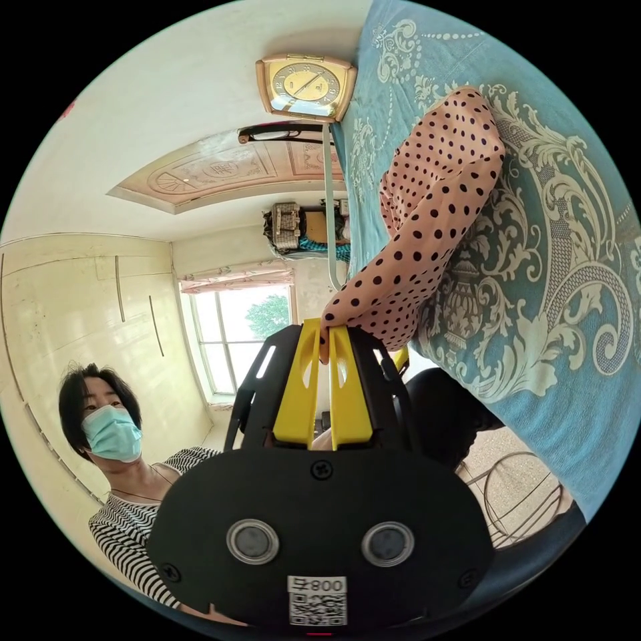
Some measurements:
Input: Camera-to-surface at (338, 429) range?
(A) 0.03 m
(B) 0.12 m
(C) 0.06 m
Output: (C)
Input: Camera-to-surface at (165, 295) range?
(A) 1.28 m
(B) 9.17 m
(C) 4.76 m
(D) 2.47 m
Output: (D)
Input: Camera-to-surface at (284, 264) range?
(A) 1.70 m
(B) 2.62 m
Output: (B)
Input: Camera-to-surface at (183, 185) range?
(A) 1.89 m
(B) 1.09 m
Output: (B)
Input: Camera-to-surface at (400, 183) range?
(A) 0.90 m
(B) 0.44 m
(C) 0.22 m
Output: (C)
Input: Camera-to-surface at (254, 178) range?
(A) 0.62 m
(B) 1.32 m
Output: (B)
